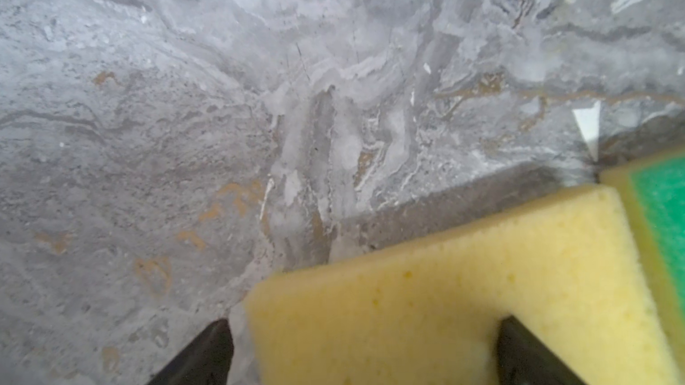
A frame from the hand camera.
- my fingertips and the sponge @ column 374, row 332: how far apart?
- 0.8 cm
